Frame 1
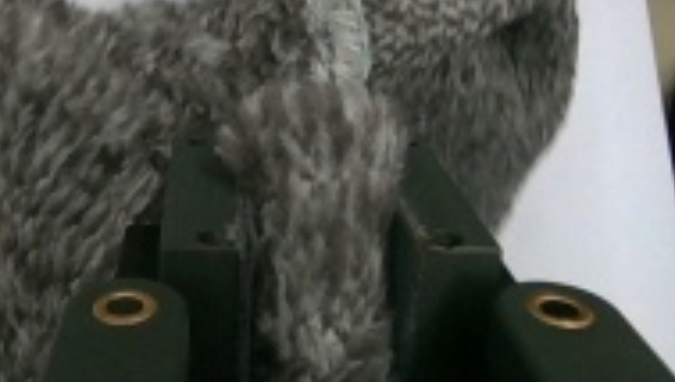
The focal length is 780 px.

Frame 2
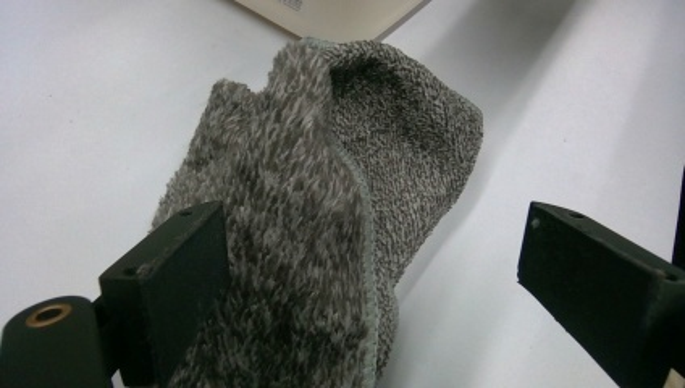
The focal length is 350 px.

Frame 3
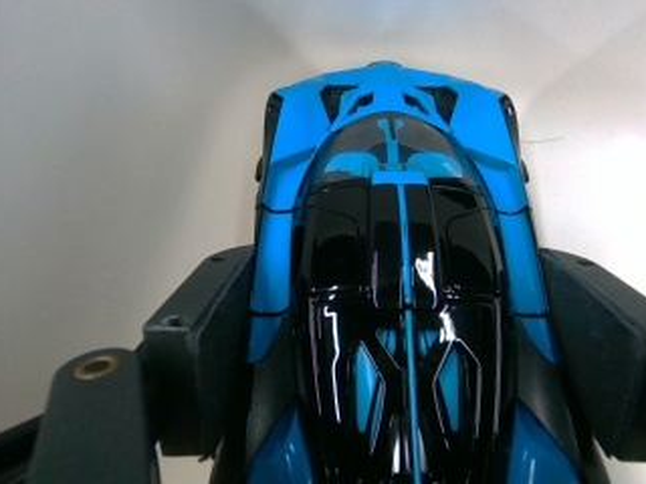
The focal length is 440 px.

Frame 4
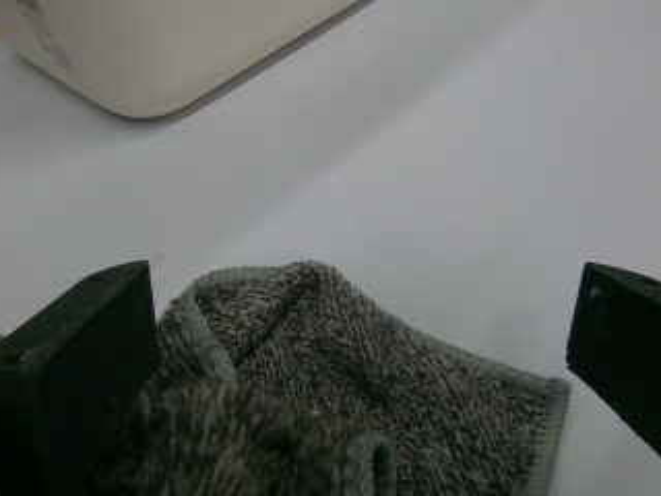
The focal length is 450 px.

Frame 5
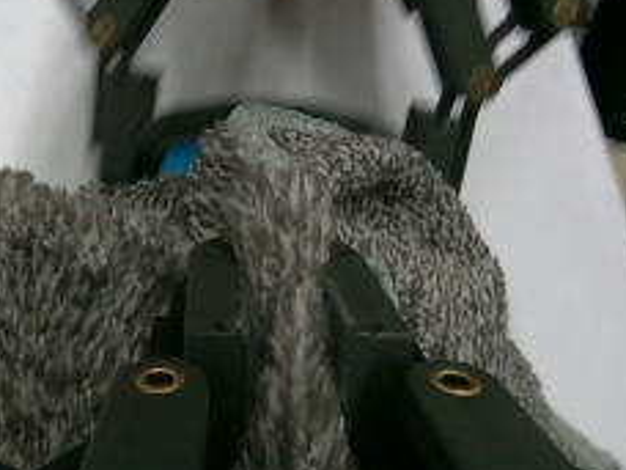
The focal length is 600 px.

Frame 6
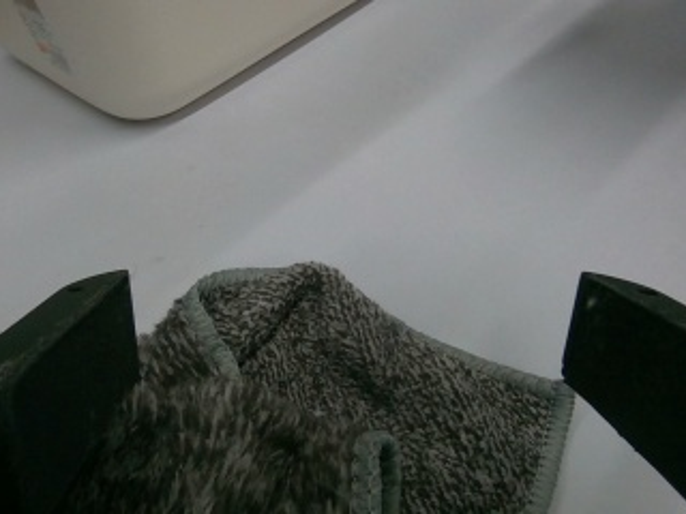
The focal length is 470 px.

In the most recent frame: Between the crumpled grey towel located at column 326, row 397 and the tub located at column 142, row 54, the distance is 16.3 cm.
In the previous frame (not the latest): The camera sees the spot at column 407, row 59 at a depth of 20.9 cm.
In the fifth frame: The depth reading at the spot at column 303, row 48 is 20.5 cm.
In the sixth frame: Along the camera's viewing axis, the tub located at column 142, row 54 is 19.3 cm out.
